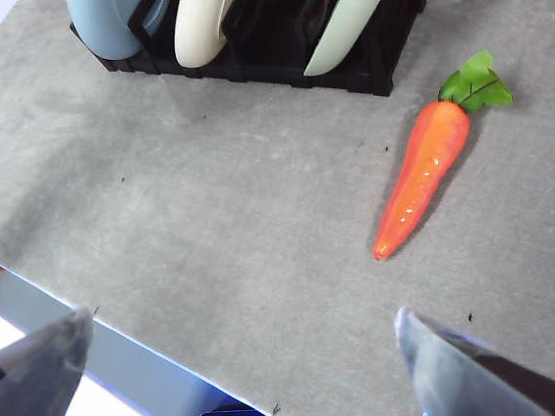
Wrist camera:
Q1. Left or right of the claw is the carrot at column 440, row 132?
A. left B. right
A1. B. right

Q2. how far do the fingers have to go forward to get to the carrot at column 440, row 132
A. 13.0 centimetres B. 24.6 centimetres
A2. B. 24.6 centimetres

